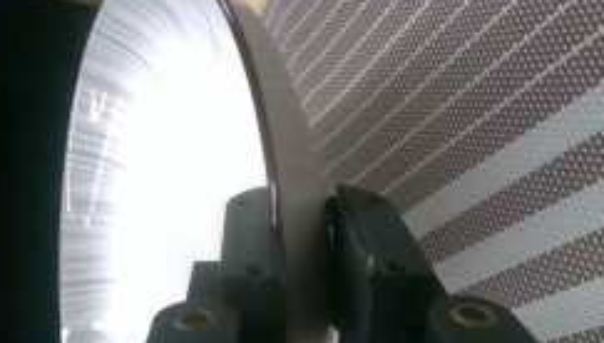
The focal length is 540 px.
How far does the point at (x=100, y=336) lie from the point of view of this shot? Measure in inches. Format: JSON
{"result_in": 9.0}

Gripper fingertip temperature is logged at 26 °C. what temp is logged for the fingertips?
The fingertips are logged at 26 °C.

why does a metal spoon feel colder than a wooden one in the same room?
Metal conducts heat away from your hand faster than wood does.

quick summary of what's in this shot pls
A dark two-fingered gripper is pinching the rim of a shiny round metal dish, with a striped woven surface beside it.

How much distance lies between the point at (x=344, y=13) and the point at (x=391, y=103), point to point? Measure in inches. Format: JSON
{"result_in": 2.1}

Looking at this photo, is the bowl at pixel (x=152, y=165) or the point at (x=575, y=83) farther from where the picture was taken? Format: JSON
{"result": "bowl at pixel (x=152, y=165)"}

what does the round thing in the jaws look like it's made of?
Shiny metal, probably steel

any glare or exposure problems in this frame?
Yes, there's strong glare that blows out a big patch to white.

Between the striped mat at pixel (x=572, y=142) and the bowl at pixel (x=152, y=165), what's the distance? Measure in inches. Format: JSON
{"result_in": 5.8}

